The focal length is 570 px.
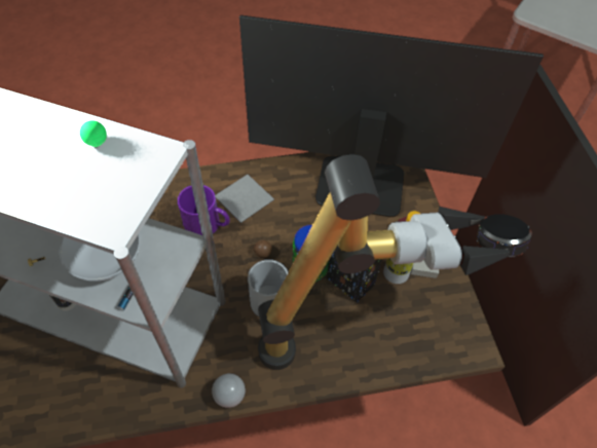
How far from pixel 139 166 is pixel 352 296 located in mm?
639

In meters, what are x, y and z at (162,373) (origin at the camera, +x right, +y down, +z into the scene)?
(-0.287, 0.316, 1.189)

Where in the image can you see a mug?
(265, 282)

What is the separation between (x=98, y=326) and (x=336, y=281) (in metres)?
0.54

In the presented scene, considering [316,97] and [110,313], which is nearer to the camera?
[110,313]

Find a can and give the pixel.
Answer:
(505,233)

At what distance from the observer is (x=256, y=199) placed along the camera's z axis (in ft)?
4.80

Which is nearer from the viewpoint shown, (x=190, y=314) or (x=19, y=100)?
(x=19, y=100)

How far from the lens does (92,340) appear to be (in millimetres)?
1227

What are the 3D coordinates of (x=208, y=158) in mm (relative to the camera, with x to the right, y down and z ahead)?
(-383, -276, 2399)

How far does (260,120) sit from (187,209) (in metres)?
0.29

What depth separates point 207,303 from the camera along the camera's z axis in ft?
4.21

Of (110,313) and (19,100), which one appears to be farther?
(110,313)

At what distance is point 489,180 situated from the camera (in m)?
1.80

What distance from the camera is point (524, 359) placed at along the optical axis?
5.692 ft

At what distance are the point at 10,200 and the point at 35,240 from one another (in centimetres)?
29.1

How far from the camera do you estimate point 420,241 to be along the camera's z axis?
3.050 feet

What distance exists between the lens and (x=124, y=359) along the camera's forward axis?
1.21 metres

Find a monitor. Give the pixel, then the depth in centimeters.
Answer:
[380,99], 123.7 centimeters

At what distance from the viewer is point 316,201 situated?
4.793 ft
